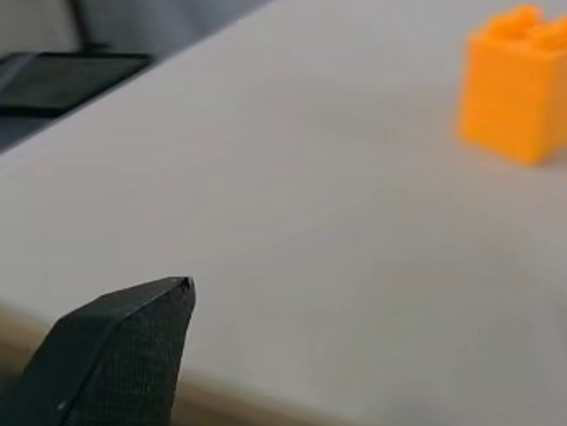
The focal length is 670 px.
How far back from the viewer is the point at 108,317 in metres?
0.08

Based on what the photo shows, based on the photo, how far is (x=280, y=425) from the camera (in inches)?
6.27

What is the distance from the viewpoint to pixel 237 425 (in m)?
0.17

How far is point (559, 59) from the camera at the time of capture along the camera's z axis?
0.21 meters

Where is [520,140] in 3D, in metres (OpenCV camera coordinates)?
(0.084, -0.026, 0.228)

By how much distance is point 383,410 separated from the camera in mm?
151

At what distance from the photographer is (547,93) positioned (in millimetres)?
214

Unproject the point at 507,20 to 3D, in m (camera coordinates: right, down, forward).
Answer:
(0.079, -0.068, 0.229)

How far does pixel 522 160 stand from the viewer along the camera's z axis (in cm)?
23.1

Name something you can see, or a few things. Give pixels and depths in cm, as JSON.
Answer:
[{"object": "orange brick", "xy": [524, 81], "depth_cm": 21.8}]

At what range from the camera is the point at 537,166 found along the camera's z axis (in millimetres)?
230
